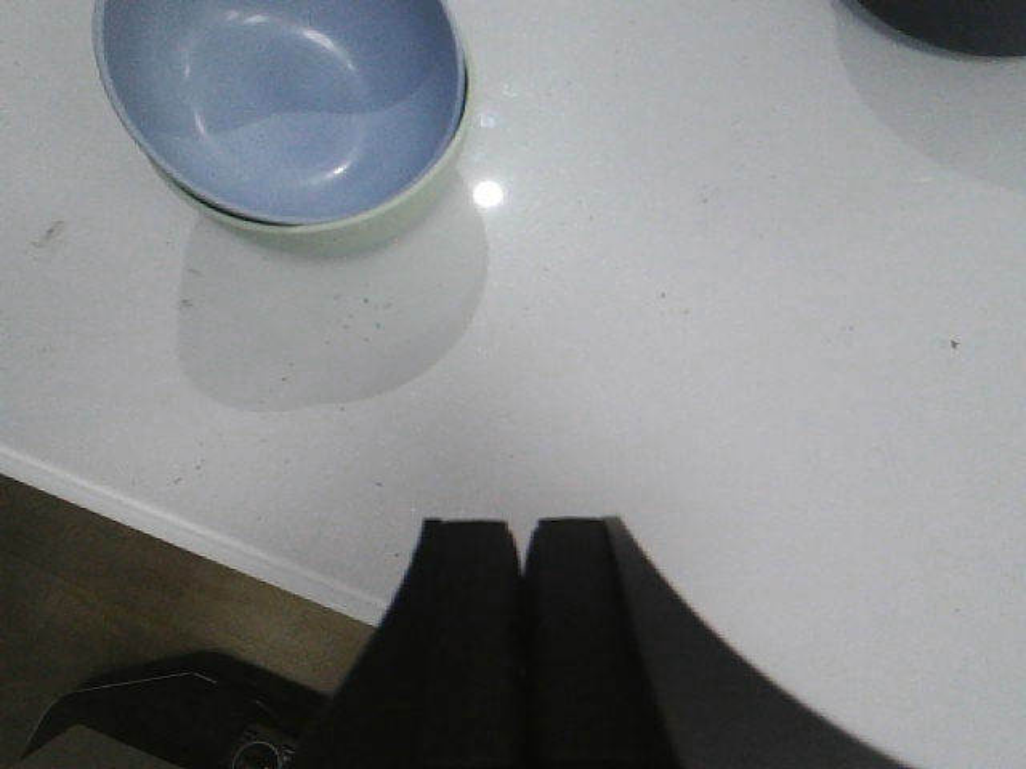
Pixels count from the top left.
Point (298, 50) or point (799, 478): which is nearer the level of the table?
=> It's point (799, 478).
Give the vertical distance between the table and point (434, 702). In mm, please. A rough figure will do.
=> It's 230 millimeters up.
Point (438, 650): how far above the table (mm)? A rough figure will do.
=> Its height is 224 millimeters.
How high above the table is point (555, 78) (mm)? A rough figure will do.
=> Its height is 0 millimeters.
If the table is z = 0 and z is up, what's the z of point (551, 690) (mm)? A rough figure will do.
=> It's 227 millimeters up.
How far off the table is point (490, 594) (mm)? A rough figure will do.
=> It's 216 millimeters up.
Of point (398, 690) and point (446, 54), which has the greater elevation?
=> It's point (398, 690).
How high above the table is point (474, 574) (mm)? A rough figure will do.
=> Its height is 213 millimeters.
